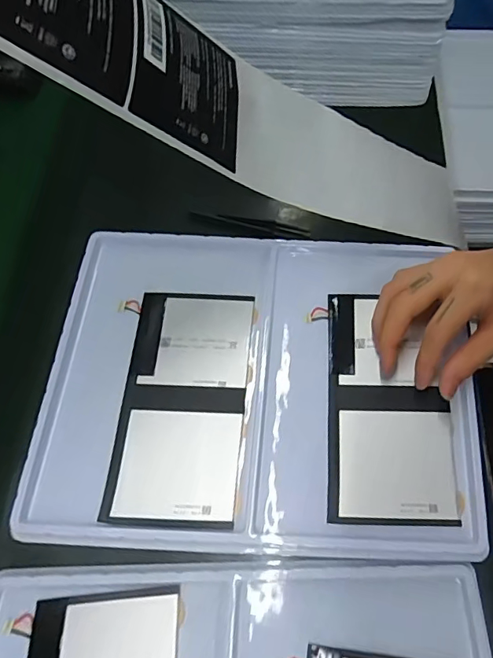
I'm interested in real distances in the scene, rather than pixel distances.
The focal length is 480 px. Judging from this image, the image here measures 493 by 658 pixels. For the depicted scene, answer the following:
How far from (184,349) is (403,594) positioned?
233mm

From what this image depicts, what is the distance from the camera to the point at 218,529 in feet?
1.096

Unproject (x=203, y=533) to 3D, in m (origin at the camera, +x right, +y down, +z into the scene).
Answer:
(-0.027, 0.137, 0.334)

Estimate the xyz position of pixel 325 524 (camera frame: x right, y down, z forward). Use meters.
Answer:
(0.056, 0.135, 0.331)

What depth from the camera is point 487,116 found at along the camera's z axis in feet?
2.091

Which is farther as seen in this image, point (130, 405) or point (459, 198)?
point (459, 198)

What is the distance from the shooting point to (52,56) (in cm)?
20.7

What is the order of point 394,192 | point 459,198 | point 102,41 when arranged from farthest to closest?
point 459,198
point 394,192
point 102,41

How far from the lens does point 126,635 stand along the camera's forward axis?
323mm

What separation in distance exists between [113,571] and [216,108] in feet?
1.005

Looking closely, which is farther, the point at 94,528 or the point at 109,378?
the point at 109,378

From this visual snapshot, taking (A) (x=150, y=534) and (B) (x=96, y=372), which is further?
(B) (x=96, y=372)

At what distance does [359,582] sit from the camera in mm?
318

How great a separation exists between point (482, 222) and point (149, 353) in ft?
1.614

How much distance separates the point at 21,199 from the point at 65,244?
0.057m

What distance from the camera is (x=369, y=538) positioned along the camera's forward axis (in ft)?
1.064

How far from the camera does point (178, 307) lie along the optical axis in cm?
40.2

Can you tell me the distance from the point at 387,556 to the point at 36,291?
0.421 meters

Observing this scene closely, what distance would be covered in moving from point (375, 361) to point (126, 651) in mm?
251

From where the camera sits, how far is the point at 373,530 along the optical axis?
325mm

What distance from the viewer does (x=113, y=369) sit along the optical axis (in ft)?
1.270

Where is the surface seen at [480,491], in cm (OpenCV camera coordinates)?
(16.6, 11.5, 32.3)

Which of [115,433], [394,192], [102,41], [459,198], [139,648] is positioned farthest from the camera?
[459,198]
